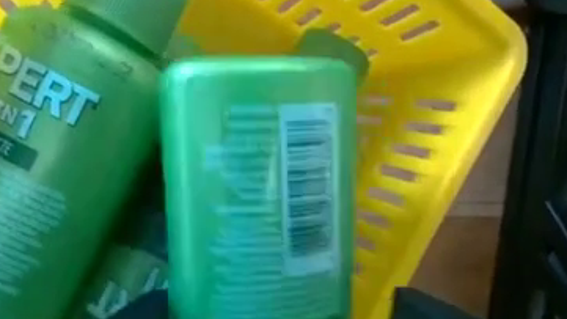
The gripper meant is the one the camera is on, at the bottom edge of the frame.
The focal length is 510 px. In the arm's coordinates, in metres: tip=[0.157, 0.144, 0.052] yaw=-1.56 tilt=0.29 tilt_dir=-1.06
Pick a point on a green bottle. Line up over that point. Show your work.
Green bottle: pixel (255, 250)
Spot straight below the gripper: (290, 304)
Error right in the picture ≈ -0.011 m
Error up in the picture ≈ 0.016 m
Picture right, in the arm's axes = (cos(yaw), sin(yaw)) = (cos(-1.56), sin(-1.56)) = (0.011, -1.000)
Picture up, in the arm's axes = (-sin(yaw), cos(yaw)) = (1.000, 0.011)
Move = error right × picture right + error up × picture up = -0.011 × (0.011, -1.000) + 0.016 × (1.000, 0.011) = (0.016, 0.011) m
New position = tip + move = (0.157, 0.144) + (0.016, 0.011) = (0.173, 0.155) m
Distance to move = √(0.016² + 0.011²) = 0.019 m
Lined up before moving (within 0.02 m)? 0.019 < 0.02, so yes
